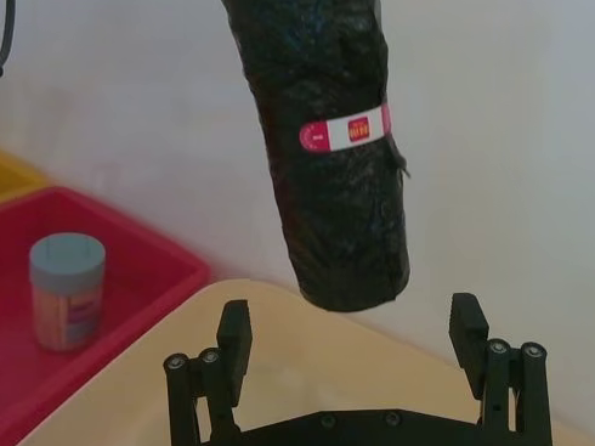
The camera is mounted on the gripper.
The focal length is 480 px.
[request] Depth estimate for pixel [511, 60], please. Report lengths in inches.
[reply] It's 11.0 in away.
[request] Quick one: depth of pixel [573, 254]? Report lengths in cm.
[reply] The depth is 30.4 cm.
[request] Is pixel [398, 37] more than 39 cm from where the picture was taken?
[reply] No
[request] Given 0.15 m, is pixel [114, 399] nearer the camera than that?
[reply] No
